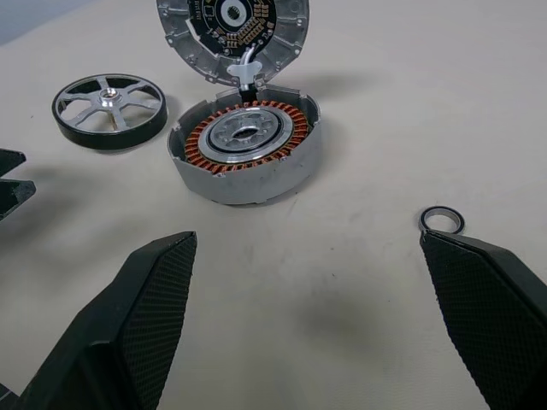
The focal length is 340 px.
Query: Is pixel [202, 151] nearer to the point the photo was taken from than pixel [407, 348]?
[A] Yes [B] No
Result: B
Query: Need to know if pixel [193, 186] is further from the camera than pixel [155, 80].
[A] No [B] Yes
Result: A
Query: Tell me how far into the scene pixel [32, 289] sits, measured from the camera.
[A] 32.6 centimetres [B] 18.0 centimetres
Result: B
